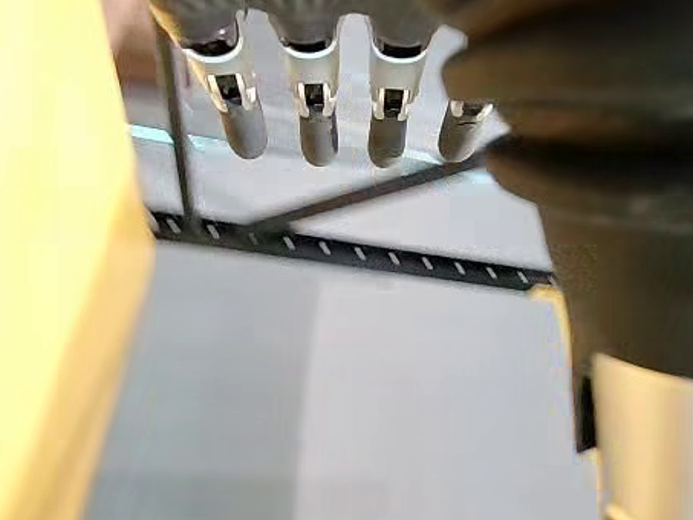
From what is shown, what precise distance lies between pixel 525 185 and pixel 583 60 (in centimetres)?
1.8

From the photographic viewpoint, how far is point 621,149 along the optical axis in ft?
0.16

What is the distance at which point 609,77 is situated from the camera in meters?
0.04

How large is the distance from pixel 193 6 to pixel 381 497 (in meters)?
0.82

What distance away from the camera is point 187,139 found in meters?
0.51

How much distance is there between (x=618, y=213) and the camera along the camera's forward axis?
0.151 ft

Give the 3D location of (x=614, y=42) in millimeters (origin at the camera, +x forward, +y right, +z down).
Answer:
(42, 26, -21)

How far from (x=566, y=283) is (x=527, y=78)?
2.6cm

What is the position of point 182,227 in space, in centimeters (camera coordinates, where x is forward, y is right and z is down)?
(61.4, -21.4, -4.3)

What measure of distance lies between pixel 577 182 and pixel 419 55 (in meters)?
0.09

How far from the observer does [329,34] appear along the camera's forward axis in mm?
124

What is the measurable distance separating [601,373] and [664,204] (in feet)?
0.07

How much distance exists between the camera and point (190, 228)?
617 mm

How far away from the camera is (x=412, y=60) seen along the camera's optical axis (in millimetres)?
129

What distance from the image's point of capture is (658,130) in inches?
1.73

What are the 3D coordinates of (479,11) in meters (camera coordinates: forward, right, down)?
(0.055, 0.016, -0.030)

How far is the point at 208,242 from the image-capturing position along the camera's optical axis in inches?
24.66
